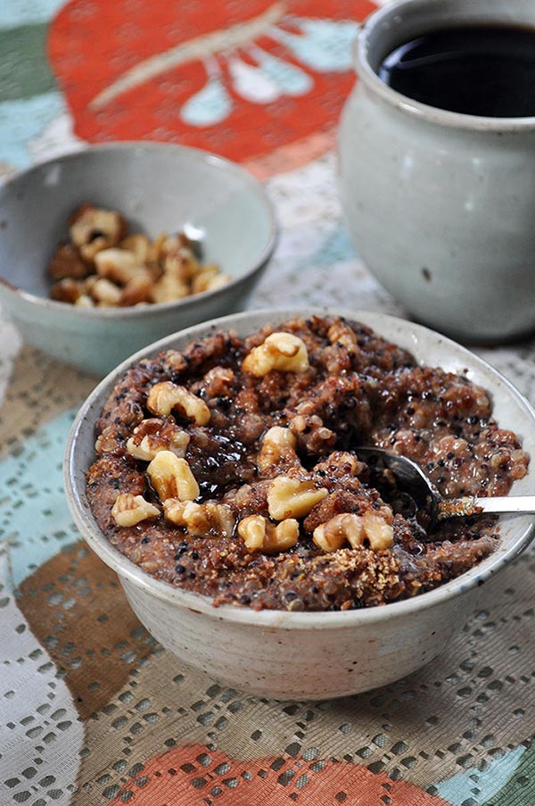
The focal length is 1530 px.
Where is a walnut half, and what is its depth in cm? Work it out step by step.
Pixel: (357, 530)
Opposite edges: (312, 536), (391, 526)
Size in the image = √((391 - 312)² + (536 - 526)²) = 80 px
Physical size ≈ 2.3 cm
Distance from the camera = focal length · physical size / size in the image = 1530 · 2.3 / 80 = 44.0 cm
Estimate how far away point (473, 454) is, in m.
0.479
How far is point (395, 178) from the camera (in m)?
0.564
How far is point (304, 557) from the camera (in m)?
0.439
